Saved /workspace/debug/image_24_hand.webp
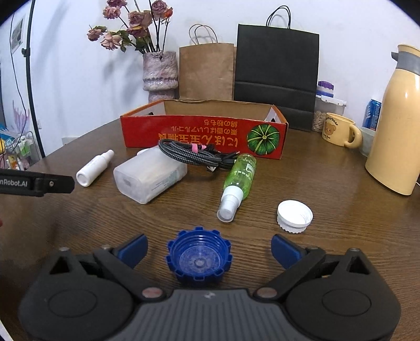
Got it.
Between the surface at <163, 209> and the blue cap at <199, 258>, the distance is 104 millimeters.
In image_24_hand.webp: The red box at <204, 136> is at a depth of 347 millimeters.
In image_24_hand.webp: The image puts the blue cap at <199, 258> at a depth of 135 millimeters.
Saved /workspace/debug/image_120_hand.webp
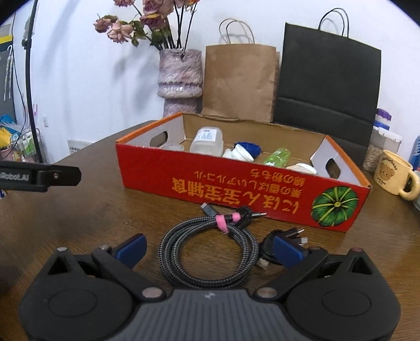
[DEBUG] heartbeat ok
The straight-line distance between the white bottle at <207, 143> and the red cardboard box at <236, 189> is 81 millimeters.
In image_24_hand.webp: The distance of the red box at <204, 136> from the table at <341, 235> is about 275 millimeters.
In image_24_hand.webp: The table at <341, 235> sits 188 millimeters from the camera.
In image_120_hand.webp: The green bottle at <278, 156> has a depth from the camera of 316 millimeters.
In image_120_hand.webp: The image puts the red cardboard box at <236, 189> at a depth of 218 millimeters.
